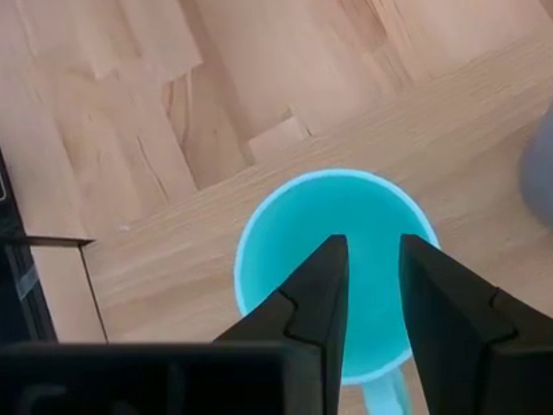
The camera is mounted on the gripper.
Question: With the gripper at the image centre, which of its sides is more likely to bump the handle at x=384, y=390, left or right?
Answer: right

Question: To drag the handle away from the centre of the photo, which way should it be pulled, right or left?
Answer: right

